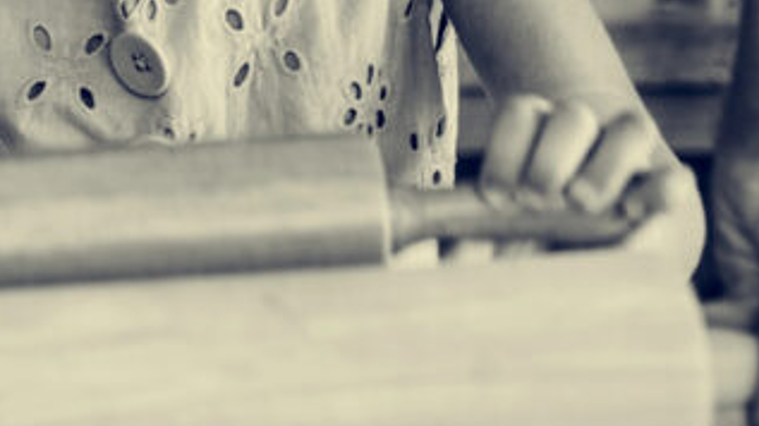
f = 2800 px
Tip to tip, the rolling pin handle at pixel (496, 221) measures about 8.2 cm.
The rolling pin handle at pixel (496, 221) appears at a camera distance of 95.2 cm.
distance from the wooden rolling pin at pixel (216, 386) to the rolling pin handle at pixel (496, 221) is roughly 14.0 cm
